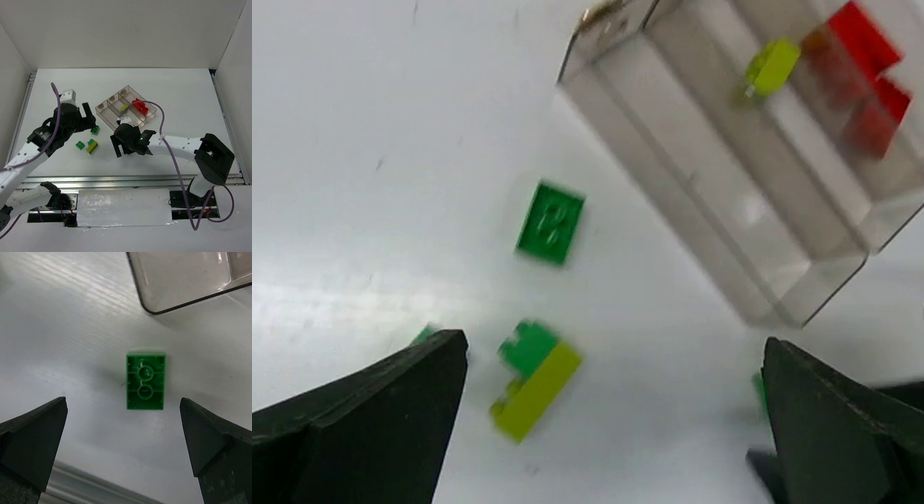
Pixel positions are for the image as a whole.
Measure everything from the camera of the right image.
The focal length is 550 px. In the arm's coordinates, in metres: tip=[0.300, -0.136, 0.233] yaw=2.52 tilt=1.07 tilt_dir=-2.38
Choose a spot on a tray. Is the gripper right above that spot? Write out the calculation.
Tray: pixel (690, 155)
Spot straight below the gripper: (520, 360)
Offset right in the picture ~ 0.118 m
Offset up in the picture ~ 0.150 m
Picture right, in the arm's axes = (cos(yaw), sin(yaw)) = (cos(2.52), sin(2.52)) = (-0.813, 0.582)
Picture up, in the arm's axes = (-sin(yaw), cos(yaw)) = (-0.582, -0.813)
Move = offset right * picture right + offset up * picture up = 0.118 * (-0.813, 0.582) + 0.150 * (-0.582, -0.813) = (-0.183, -0.053) m
Goal = tip + move = (0.300, -0.136) + (-0.183, -0.053) = (0.117, -0.189) m
Distance to move = sqrt((-0.183)**2 + (-0.053)**2) = 0.191 m
Lined up (within 0.02 m)? 0.191 >= 0.02, so no
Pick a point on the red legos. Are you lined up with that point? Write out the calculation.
Red legos: pixel (860, 69)
Spot straight below the gripper: (520, 360)
Offset right in the picture ~ 0.242 m
Offset up in the picture ~ 0.222 m
Picture right, in the arm's axes = (cos(yaw), sin(yaw)) = (cos(2.52), sin(2.52)) = (-0.813, 0.582)
Picture up, in the arm's axes = (-sin(yaw), cos(yaw)) = (-0.582, -0.813)
Move = offset right * picture right + offset up * picture up = 0.242 * (-0.813, 0.582) + 0.222 * (-0.582, -0.813) = (-0.326, -0.040) m
Goal = tip + move = (0.300, -0.136) + (-0.326, -0.040) = (-0.026, -0.176) m
Distance to move = sqrt((-0.326)**2 + (-0.040)**2) = 0.328 m
Lined up (within 0.02 m)? 0.328 >= 0.02, so no
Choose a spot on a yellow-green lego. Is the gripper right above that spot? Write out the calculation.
Yellow-green lego: pixel (771, 67)
Spot straight below the gripper: (520, 360)
Offset right in the picture ~ 0.163 m
Offset up in the picture ~ 0.207 m
Picture right, in the arm's axes = (cos(yaw), sin(yaw)) = (cos(2.52), sin(2.52)) = (-0.813, 0.582)
Picture up, in the arm's axes = (-sin(yaw), cos(yaw)) = (-0.582, -0.813)
Move = offset right * picture right + offset up * picture up = 0.163 * (-0.813, 0.582) + 0.207 * (-0.582, -0.813) = (-0.253, -0.073) m
Goal = tip + move = (0.300, -0.136) + (-0.253, -0.073) = (0.047, -0.209) m
Distance to move = sqrt((-0.253)**2 + (-0.073)**2) = 0.263 m
Lined up (within 0.02 m)? 0.263 >= 0.02, so no
